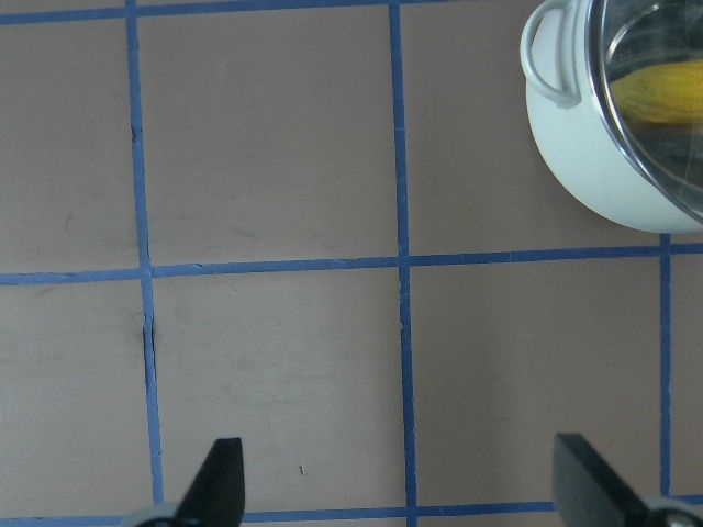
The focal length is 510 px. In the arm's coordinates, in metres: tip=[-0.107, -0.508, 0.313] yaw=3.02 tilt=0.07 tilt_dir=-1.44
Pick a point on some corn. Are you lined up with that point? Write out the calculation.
Corn: pixel (662, 93)
Going straight down, the gripper lands at: (374, 315)
Offset right in the picture ≈ 0.211 m
Offset up in the picture ≈ 0.174 m
Picture right, in the arm's axes = (cos(yaw), sin(yaw)) = (cos(3.02), sin(3.02)) = (-0.993, 0.121)
Picture up, in the arm's axes = (-sin(yaw), cos(yaw)) = (-0.121, -0.993)
Move = offset right × picture right + offset up × picture up = 0.211 × (-0.993, 0.121) + 0.174 × (-0.121, -0.993) = (-0.231, -0.147) m
Target = tip + move = (-0.107, -0.508) + (-0.231, -0.147) = (-0.338, -0.655) m
Length of the move = √((-0.231)² + (-0.147)²) = 0.274 m
Lined up (within 0.02 m)? 0.274 ≥ 0.02, so no
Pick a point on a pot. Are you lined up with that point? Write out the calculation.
Pot: pixel (633, 169)
Going straight down, the gripper lands at: (374, 315)
Offset right in the picture ≈ 0.169 m
Offset up in the picture ≈ 0.113 m
Picture right, in the arm's axes = (cos(yaw), sin(yaw)) = (cos(3.02), sin(3.02)) = (-0.993, 0.121)
Picture up, in the arm's axes = (-sin(yaw), cos(yaw)) = (-0.121, -0.993)
Move = offset right × picture right + offset up × picture up = 0.169 × (-0.993, 0.121) + 0.113 × (-0.121, -0.993) = (-0.181, -0.092) m
Target = tip + move = (-0.107, -0.508) + (-0.181, -0.092) = (-0.288, -0.600) m
Length of the move = √((-0.181)² + (-0.092)²) = 0.203 m
Lined up (within 0.02 m)? 0.203 ≥ 0.02, so no
